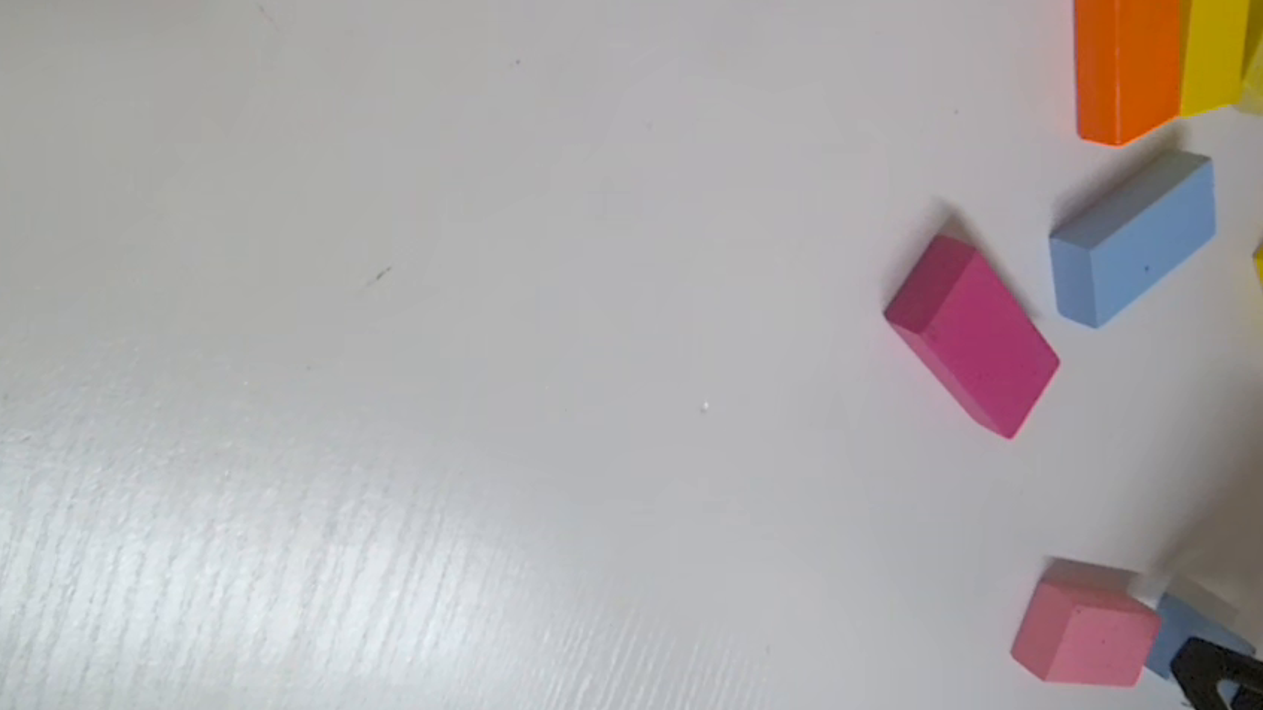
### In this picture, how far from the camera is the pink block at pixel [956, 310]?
approx. 11.0 inches

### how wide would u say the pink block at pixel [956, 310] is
approx. 1.3 inches

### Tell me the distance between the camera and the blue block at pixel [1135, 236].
approx. 12.2 inches

